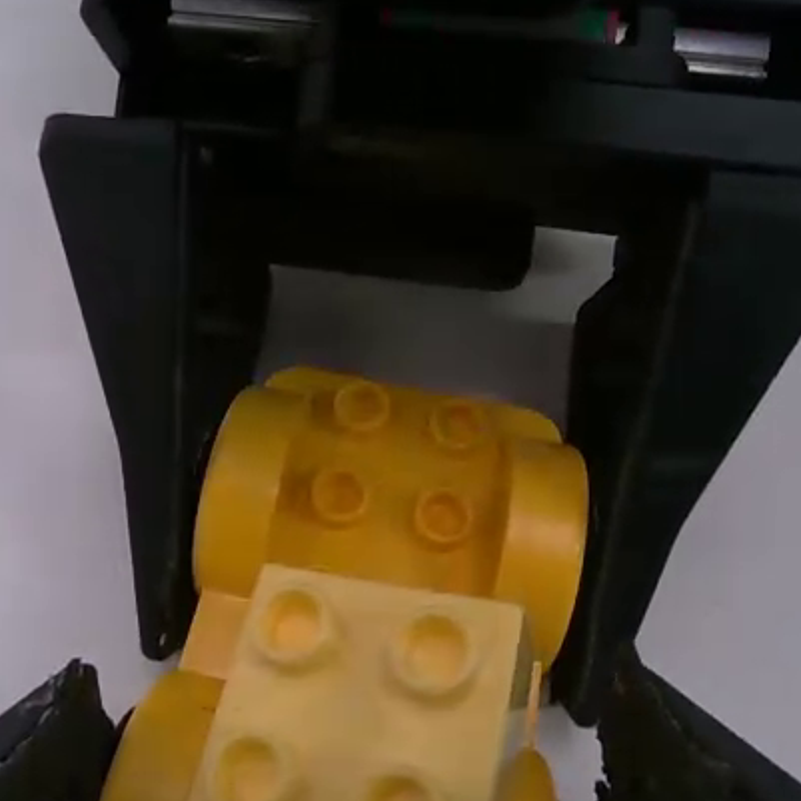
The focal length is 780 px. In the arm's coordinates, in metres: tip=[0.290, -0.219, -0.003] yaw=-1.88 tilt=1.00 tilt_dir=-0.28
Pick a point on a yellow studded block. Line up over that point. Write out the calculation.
Yellow studded block: pixel (360, 748)
Spot straight below the gripper: (348, 709)
Offset right in the picture ≈ 0.002 m
Offset up in the picture ≈ -0.007 m
Picture right, in the arm's axes = (cos(yaw), sin(yaw)) = (cos(-1.88), sin(-1.88)) = (-0.304, -0.953)
Picture up, in the arm's axes = (-sin(yaw), cos(yaw)) = (0.953, -0.304)
Move = offset right × picture right + offset up × picture up = 0.002 × (-0.304, -0.953) + (-0.007) × (0.953, -0.304) = (-0.007, 0.000) m
New position = tip + move = (0.290, -0.219) + (-0.007, 0.000) = (0.283, -0.219) m
Distance to move = √((-0.007)² + 0.000²) = 0.007 m
Lined up already (within 0.02 m)? 0.007 < 0.02, so yes
